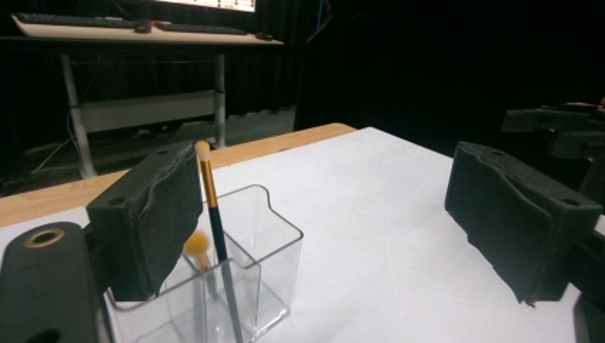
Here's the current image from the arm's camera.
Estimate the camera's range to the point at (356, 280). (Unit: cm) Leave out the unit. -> 31.5
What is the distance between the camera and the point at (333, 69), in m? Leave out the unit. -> 1.506
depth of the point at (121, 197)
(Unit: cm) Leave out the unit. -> 6.6
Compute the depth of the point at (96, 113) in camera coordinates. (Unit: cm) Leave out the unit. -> 152.0
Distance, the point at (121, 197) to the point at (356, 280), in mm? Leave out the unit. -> 286
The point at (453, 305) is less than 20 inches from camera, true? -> Yes
